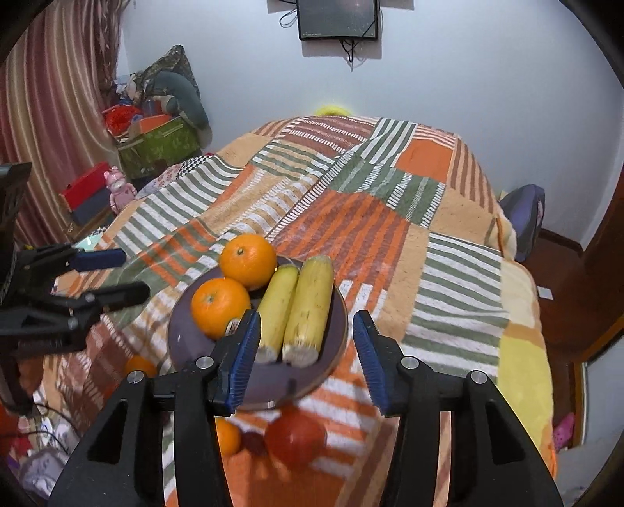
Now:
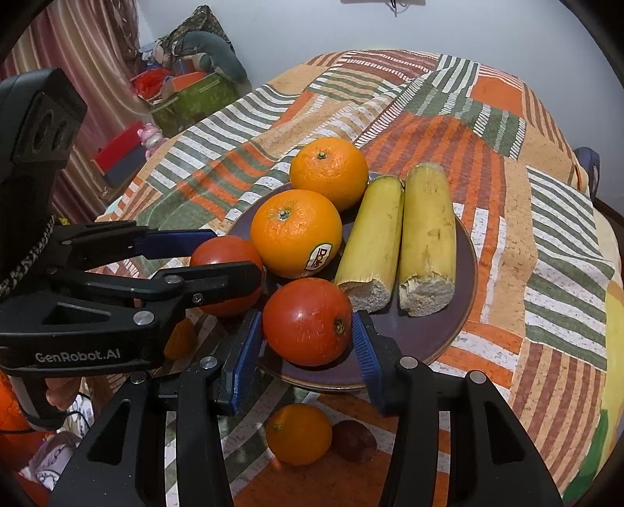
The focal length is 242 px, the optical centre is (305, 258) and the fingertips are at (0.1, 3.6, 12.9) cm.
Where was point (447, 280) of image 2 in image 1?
[309, 346]
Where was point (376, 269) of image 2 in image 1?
[266, 337]
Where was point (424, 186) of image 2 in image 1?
[308, 277]
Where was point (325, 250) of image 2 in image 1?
[236, 323]
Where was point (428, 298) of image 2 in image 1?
[300, 356]
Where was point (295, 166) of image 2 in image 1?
[222, 257]
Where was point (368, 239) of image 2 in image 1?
[264, 317]
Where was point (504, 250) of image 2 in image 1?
[376, 319]
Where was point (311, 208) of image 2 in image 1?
[228, 295]
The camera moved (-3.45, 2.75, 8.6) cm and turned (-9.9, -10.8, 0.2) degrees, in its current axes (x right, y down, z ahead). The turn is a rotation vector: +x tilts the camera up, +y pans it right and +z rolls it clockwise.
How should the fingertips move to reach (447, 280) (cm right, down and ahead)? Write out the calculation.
Match in image 1: (309, 346)
Lens distortion: too large to triangulate
Depth: about 11.1 cm
Right of the camera: about 7.5 cm
Down from the camera: about 1.1 cm
From the fingertips = (right, down, depth) - fingertips = (7.5, 1.1, 11.1) - (0.1, 3.6, 12.9) = (7.4, -2.5, -1.8) cm
Is that point where the fingertips would close? no
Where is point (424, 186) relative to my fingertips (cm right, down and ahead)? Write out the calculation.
Match in image 1: (308, 277)
Lens distortion: too large to triangulate
Depth: about 14.7 cm
Right of the camera: about 8.2 cm
Down from the camera: about -5.0 cm
From the fingertips = (right, down, depth) - fingertips = (8.2, -5.0, 14.7) - (0.1, 3.6, 12.9) = (8.1, -8.6, 1.8) cm
Is that point where the fingertips would close? no
